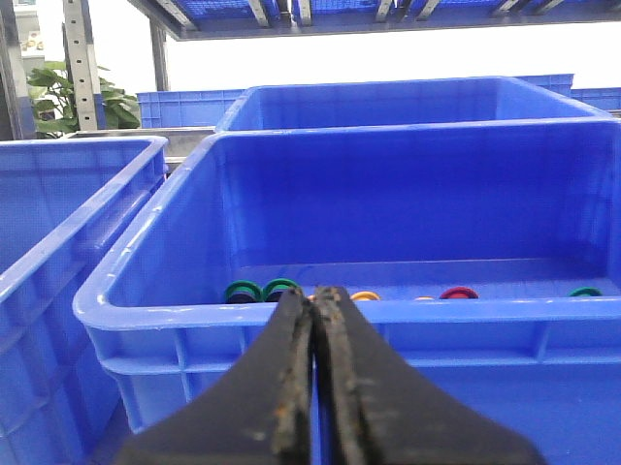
Guess how far pixel (74, 40) is from the lens.
(A) 602 mm
(B) 1266 mm
=> (B) 1266 mm
If you measured from the camera, would pixel (486, 327) or pixel (284, 35) be closer?
(A) pixel (486, 327)
(B) pixel (284, 35)
=> (A) pixel (486, 327)
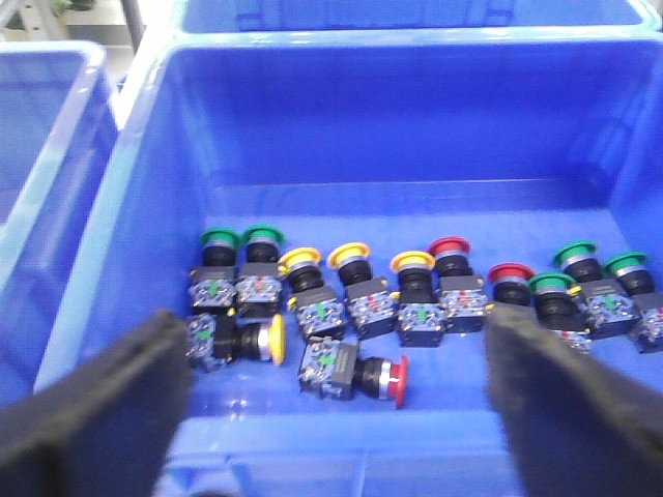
Guess how far pixel (290, 201) is from the lens.
(A) 342 mm
(B) 514 mm
=> (B) 514 mm
If you measured from the camera, would pixel (450, 407) or pixel (252, 454) be closer?
(A) pixel (450, 407)
(B) pixel (252, 454)
=> (B) pixel (252, 454)
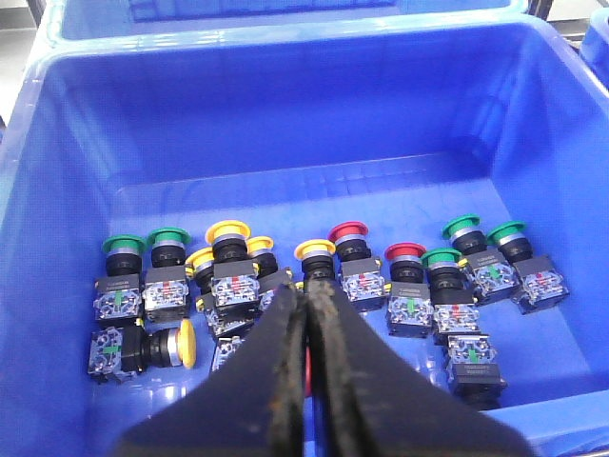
Guess how far pixel (215, 386) is from the lens.
(A) 211 mm
(B) 120 mm
(C) 68 mm
(D) 39 mm
=> (C) 68 mm
If you measured from the camera, would pixel (48, 267) or pixel (283, 276) be closer?
(A) pixel (283, 276)
(B) pixel (48, 267)
=> (B) pixel (48, 267)
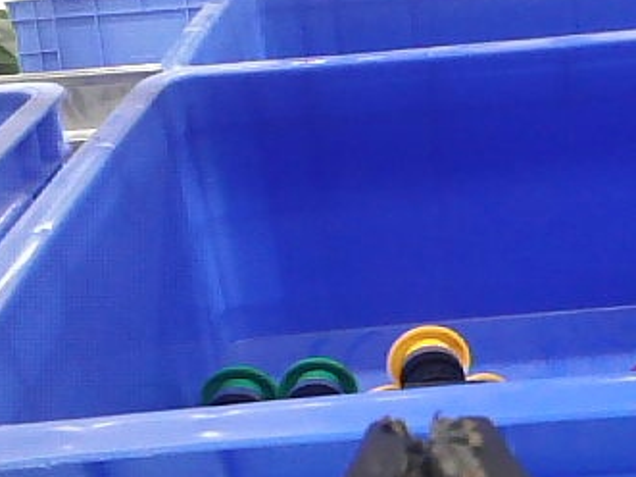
Guess how far pixel (590, 208) is from the lens.
(A) 121 mm
(B) 508 mm
(C) 195 mm
(D) 315 mm
=> (B) 508 mm
If you measured from the camera, would pixel (598, 318) or pixel (68, 56) be closer?
(A) pixel (68, 56)
(B) pixel (598, 318)
=> (B) pixel (598, 318)
